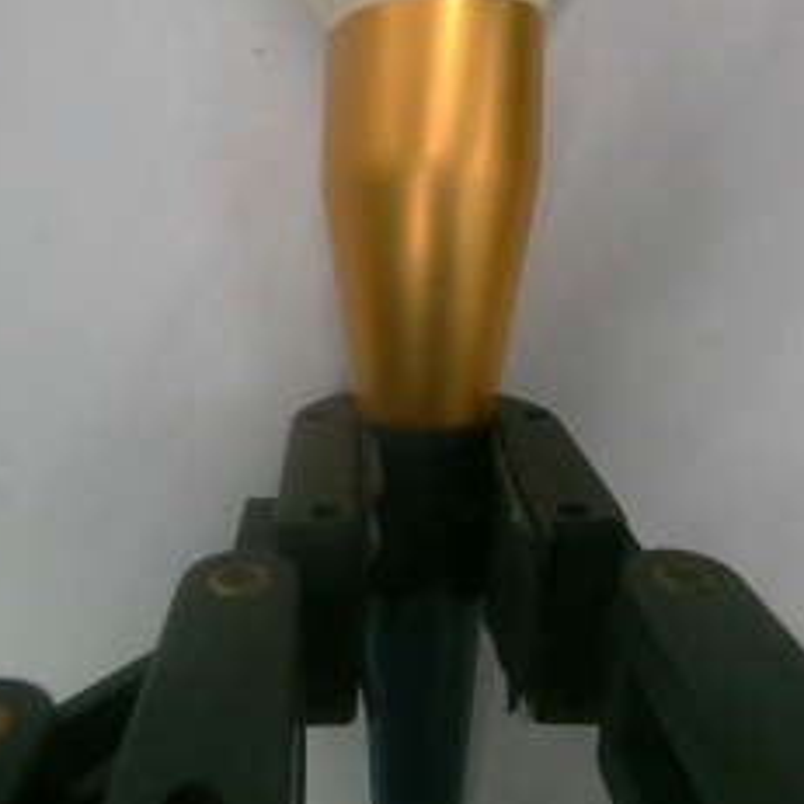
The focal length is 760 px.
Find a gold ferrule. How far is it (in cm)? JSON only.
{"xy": [433, 123], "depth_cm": 6.8}
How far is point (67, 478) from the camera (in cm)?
10.5
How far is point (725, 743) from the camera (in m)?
0.048
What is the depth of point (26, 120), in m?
0.098
